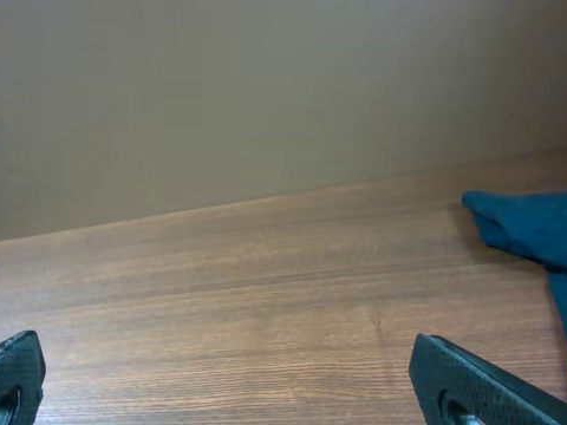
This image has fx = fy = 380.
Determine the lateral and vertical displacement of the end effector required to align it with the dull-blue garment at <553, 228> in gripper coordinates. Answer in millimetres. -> right by 283 millimetres / down by 83 millimetres
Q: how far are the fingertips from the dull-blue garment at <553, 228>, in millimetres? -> 376 millimetres
